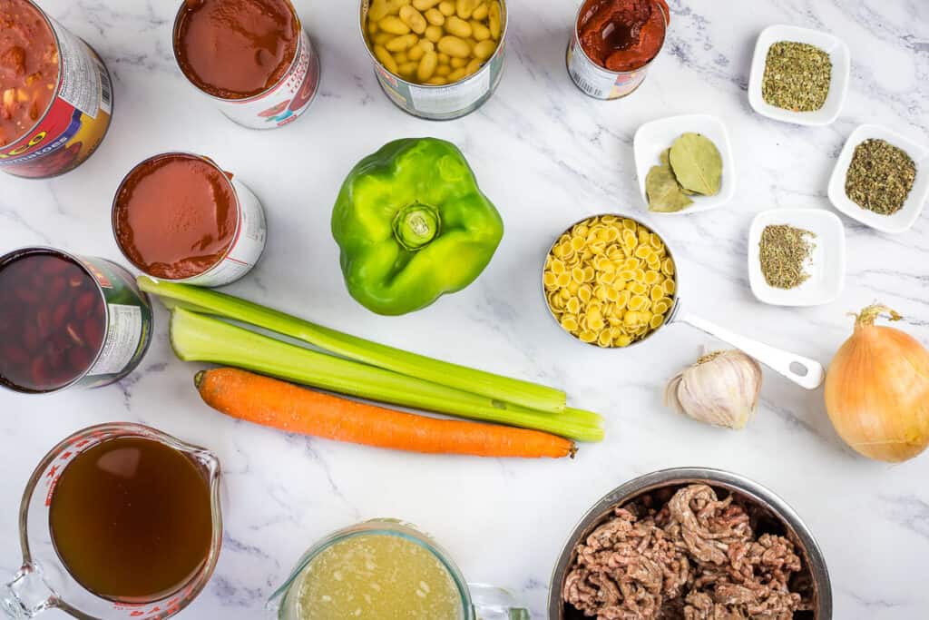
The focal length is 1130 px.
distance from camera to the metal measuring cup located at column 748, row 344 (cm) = 64.0
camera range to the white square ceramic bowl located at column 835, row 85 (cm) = 66.0
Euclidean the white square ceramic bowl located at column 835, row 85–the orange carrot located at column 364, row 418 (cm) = 33.7
